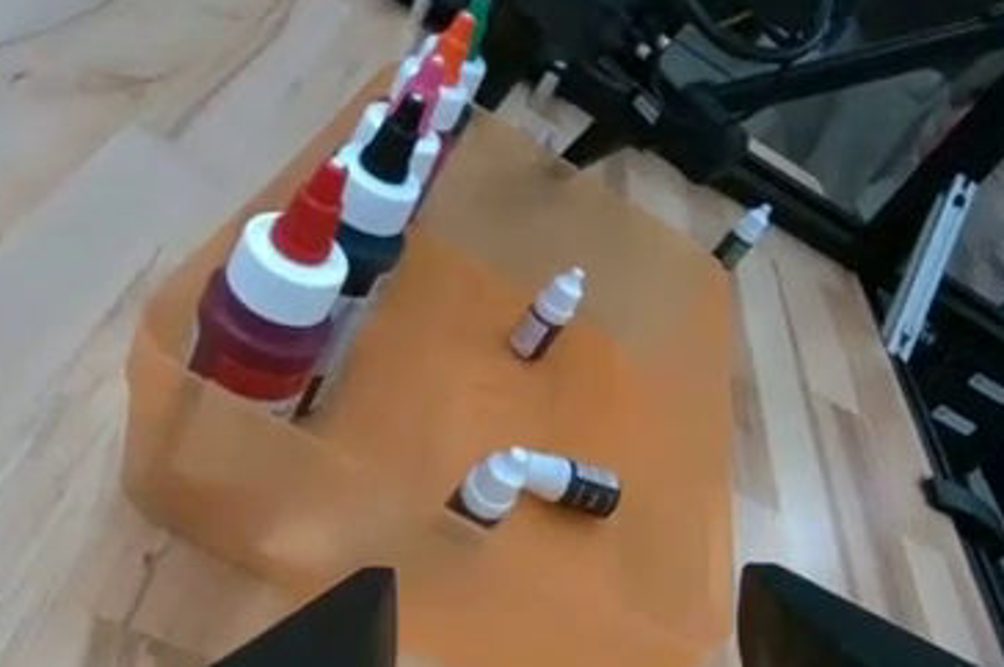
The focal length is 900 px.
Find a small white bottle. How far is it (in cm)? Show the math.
Position in the image: (547, 318)
Endpoints: (518, 355), (581, 271)
Size in pixels = √((581 − 518)² + (355 − 271)²) = 105 px
True size ≈ 4.8 cm
Distance = focal length × true size / size in pixels = 900 × 4.8 / 105 = 41.1 cm
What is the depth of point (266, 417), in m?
0.223
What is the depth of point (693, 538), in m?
0.300
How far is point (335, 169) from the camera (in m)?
0.205
